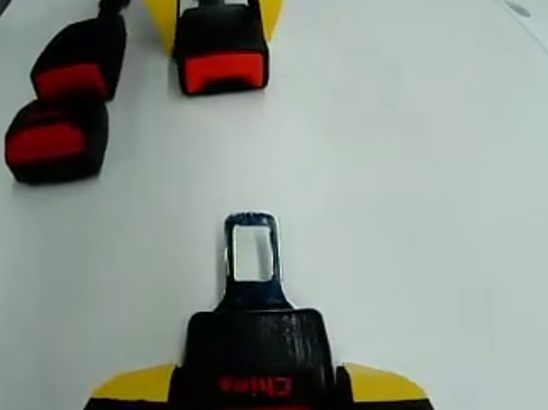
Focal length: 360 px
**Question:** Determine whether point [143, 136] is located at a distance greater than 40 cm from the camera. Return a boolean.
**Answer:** false

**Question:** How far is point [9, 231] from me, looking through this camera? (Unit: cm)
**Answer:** 15.0 cm, roughly.

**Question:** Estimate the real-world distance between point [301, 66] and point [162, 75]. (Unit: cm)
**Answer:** Best guess: 9.3 cm.

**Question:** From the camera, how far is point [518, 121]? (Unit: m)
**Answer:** The depth is 0.238 m.

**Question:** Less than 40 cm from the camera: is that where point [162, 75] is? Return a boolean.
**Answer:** true

